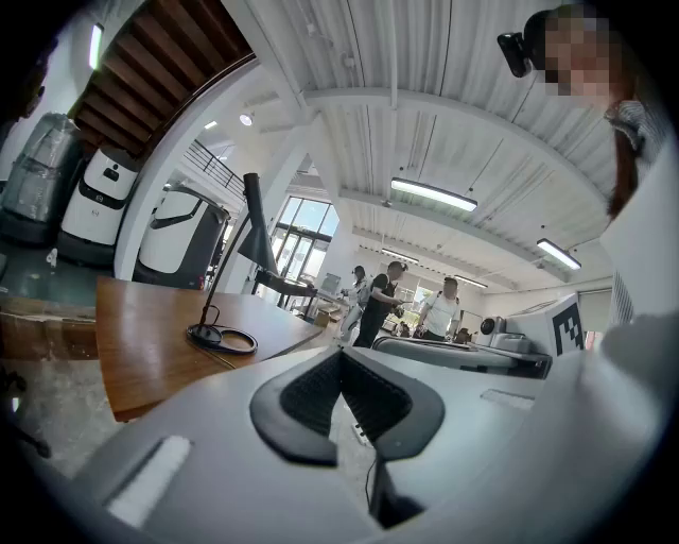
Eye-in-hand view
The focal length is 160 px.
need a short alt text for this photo Fisheye gripper view of a bright workshop
What distance separates point (454, 256) from the camera (cm)? 395
Depth to point (460, 149), please. Answer in cm. 130
how far apart point (454, 256) and the lamp at (255, 228)
Answer in cm. 494
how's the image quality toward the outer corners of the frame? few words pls Dark, heavy fisheye vignetting
what is distance of the lamp at (255, 228) to the camera
Answer in cm. 44
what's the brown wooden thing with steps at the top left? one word Staircase
